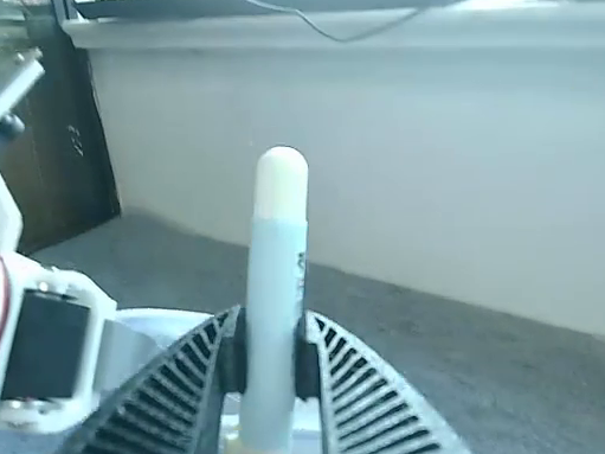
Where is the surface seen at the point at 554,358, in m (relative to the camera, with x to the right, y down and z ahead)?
(0.216, 0.112, 0.459)

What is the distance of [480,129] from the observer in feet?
1.514

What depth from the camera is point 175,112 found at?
675 mm

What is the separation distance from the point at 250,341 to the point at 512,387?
14.54 inches

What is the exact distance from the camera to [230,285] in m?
0.613

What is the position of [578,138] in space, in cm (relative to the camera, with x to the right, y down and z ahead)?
(22.0, -7.1, 42.6)

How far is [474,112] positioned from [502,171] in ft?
0.193

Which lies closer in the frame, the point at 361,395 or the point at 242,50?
the point at 361,395

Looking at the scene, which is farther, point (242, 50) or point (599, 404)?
point (242, 50)

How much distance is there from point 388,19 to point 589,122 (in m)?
0.178

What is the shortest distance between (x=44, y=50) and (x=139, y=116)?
0.146 meters

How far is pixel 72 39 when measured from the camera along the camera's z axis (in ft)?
2.273

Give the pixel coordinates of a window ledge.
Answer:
(381, 17)

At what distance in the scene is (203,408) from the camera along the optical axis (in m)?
0.098

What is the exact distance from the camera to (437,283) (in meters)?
0.559

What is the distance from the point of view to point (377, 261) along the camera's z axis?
1.936 feet

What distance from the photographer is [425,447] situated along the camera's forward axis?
0.089m

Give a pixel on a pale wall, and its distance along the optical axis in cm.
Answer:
(481, 176), 48.1 cm
